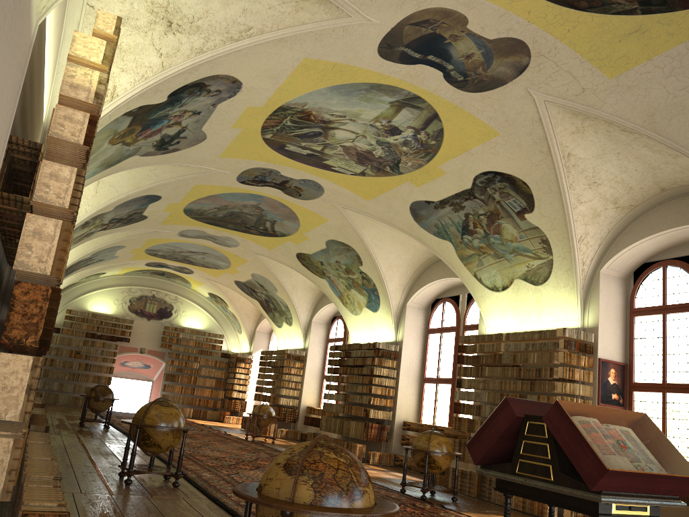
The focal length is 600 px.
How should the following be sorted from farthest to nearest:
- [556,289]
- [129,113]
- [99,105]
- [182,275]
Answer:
1. [182,275]
2. [556,289]
3. [129,113]
4. [99,105]

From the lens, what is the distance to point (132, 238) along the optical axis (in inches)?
911

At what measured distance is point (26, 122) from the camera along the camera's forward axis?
6288 millimetres

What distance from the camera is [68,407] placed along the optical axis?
29050 mm

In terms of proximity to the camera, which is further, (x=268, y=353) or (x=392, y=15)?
(x=268, y=353)

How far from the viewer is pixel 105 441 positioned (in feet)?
52.3

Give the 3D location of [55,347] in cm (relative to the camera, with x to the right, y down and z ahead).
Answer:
(-1471, 393, 3037)

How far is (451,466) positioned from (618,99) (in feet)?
29.8

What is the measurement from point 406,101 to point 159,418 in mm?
7321

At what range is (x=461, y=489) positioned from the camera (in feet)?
45.5

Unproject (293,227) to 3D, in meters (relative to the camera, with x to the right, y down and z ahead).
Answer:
(-1.72, -1.44, 20.16)

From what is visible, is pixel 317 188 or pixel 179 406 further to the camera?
pixel 179 406

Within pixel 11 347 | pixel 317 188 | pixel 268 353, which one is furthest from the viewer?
pixel 268 353

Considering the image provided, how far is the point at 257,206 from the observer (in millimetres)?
18972

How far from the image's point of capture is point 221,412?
108 ft

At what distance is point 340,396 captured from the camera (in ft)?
68.7

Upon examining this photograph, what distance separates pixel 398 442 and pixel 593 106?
12.6 metres

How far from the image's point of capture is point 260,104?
11.6 m

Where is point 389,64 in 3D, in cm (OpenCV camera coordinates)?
(78, -354, 1029)

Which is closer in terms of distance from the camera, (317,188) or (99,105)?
(99,105)

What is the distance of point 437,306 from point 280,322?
35.8 ft

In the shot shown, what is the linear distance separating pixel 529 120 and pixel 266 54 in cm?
494

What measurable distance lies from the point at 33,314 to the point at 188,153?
31.8 feet
